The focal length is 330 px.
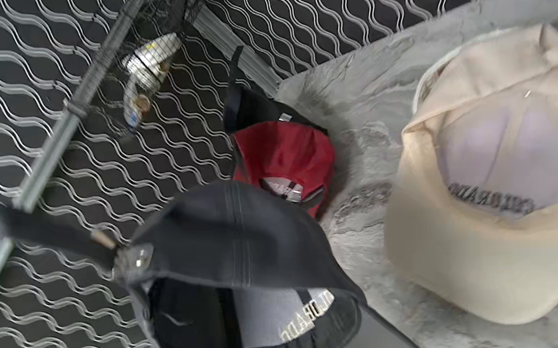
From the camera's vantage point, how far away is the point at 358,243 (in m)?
0.497

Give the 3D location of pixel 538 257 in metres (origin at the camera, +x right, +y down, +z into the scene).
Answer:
(0.233, 0.071, 0.293)

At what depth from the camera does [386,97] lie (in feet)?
2.008

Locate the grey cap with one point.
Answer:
(245, 252)

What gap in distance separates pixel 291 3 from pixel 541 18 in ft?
1.535

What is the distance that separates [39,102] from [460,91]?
0.738 meters

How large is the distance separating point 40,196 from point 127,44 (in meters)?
0.357

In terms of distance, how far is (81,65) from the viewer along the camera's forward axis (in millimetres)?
727

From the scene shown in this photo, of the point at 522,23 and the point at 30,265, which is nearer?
the point at 522,23

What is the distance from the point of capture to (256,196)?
203mm

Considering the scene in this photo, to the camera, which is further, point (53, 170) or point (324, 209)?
point (53, 170)

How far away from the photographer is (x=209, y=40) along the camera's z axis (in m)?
0.924

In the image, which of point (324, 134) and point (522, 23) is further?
point (324, 134)

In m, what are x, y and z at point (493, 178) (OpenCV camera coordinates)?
(0.233, 0.006, 0.363)

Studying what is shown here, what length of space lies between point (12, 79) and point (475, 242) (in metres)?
0.811

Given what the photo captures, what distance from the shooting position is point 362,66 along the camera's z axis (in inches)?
28.14

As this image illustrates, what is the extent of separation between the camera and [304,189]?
0.601 m

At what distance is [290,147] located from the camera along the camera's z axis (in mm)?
623
